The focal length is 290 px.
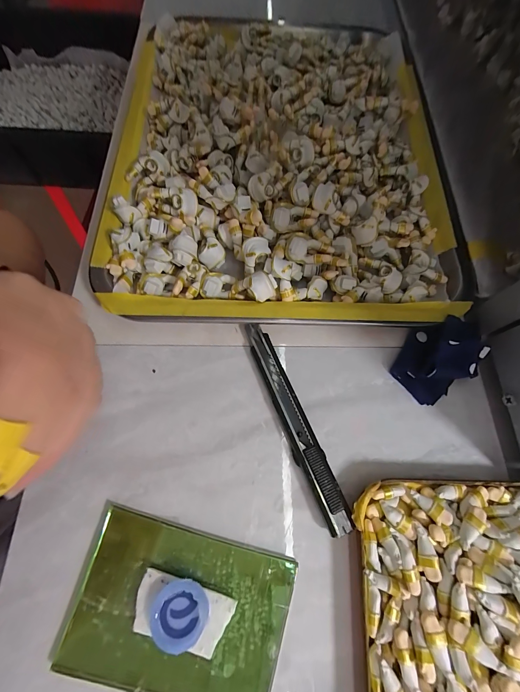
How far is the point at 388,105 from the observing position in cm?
24.4

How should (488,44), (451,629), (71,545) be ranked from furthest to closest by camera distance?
(488,44) → (71,545) → (451,629)

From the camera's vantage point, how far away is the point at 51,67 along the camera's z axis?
65.6cm

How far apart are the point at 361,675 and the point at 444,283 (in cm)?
23.0

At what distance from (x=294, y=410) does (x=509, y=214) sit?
232mm

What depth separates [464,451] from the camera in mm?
178

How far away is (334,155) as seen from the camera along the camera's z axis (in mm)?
218

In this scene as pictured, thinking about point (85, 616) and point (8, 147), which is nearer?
point (85, 616)

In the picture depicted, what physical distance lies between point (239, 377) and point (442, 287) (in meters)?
0.158

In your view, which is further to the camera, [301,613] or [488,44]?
[488,44]

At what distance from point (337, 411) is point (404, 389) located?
4.8cm

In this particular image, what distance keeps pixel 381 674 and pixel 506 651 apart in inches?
2.11

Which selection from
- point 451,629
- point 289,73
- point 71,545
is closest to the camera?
point 451,629

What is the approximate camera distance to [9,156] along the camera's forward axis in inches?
21.09

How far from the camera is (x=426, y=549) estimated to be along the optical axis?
0.468 feet

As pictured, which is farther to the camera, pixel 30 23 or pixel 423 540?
pixel 30 23

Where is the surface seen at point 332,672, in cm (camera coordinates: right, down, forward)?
(3.5, 15.9, 13.8)

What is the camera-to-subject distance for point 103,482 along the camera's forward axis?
16.4 centimetres

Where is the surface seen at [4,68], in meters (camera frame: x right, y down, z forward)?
(-0.594, -0.646, 0.663)

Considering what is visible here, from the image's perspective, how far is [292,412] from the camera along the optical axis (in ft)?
0.576

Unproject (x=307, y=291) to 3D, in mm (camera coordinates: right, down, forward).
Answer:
(32, -37, 194)

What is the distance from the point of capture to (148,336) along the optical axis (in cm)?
19.5

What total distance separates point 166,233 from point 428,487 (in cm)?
23.0
